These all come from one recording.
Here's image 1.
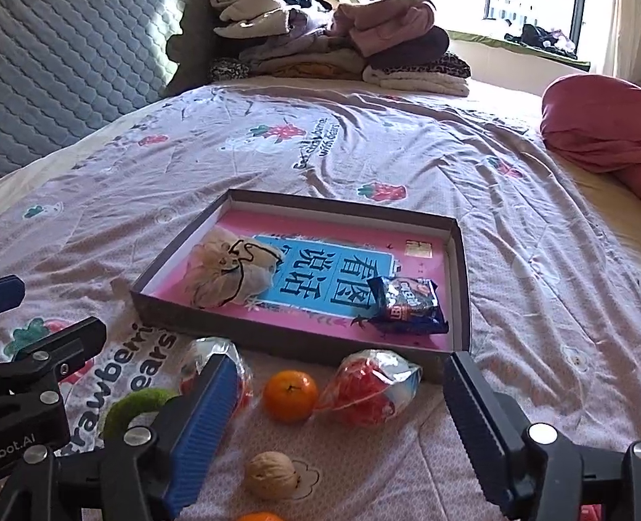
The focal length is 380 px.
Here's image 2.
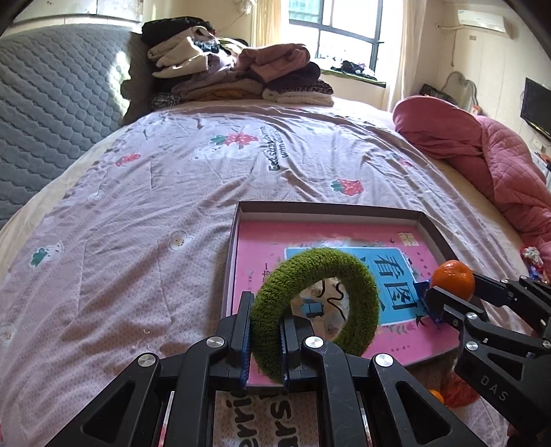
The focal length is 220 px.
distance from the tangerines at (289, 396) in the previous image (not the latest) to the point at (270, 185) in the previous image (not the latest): 378 mm.
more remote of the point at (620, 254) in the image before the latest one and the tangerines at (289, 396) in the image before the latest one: The point at (620, 254) in the image before the latest one.
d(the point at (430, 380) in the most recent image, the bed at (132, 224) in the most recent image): 414 mm.
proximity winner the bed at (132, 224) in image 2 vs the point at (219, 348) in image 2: The point at (219, 348) in image 2.
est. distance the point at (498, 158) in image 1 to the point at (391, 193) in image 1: 269 mm.
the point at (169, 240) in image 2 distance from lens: 257 mm.
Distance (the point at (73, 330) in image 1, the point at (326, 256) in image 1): 302 mm.
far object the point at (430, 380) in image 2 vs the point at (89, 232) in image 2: The point at (89, 232) in image 2.
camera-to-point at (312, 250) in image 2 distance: 110 mm.
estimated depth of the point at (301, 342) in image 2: 77 mm.
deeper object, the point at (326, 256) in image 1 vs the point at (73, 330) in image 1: The point at (326, 256) in image 1.
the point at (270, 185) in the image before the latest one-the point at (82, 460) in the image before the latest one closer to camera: The point at (82, 460) in the image before the latest one.
